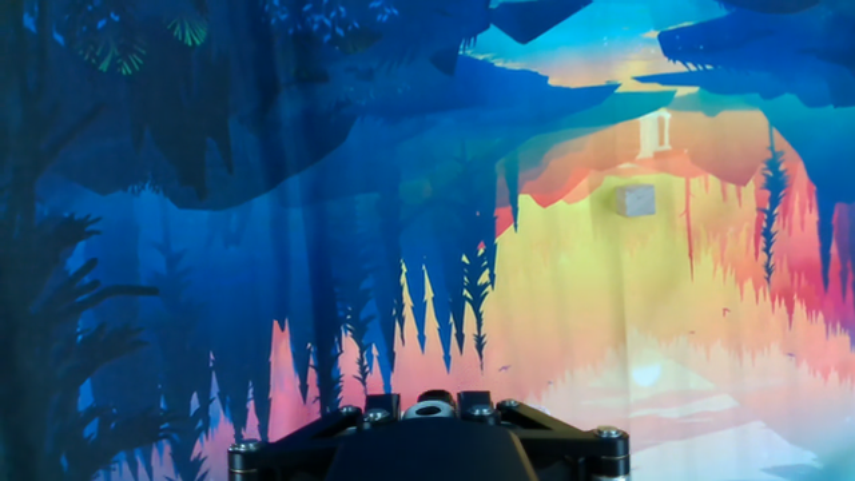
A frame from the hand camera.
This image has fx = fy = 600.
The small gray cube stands 0.020 metres high.
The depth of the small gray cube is 0.451 metres.
